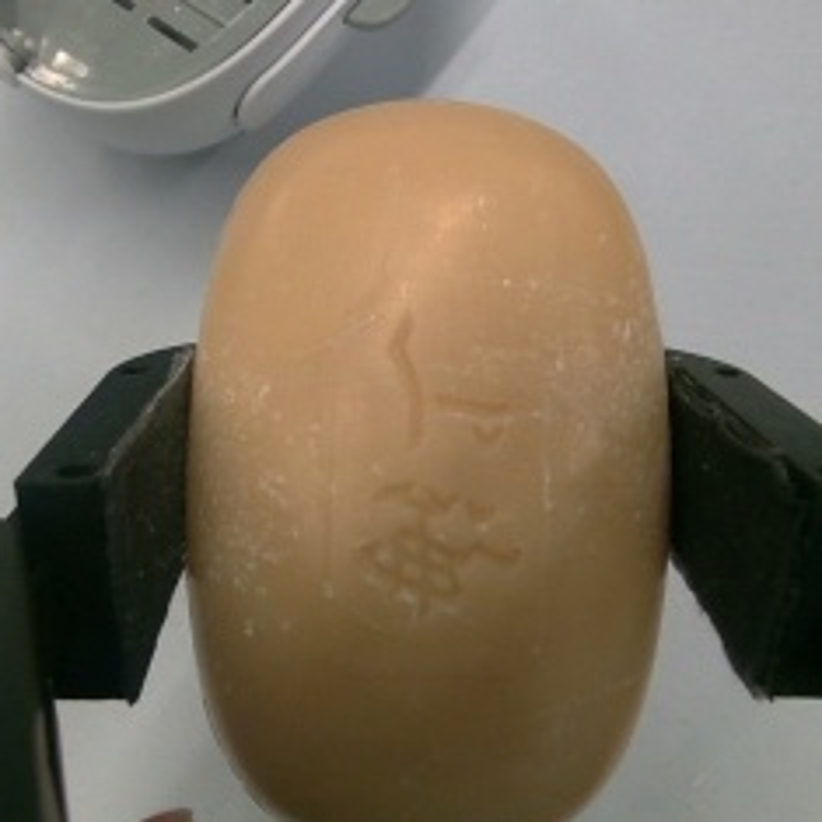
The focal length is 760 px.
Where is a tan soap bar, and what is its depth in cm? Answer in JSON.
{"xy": [428, 428], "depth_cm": 7.4}
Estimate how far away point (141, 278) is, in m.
0.20
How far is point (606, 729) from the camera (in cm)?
8.2
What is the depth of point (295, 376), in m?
0.08
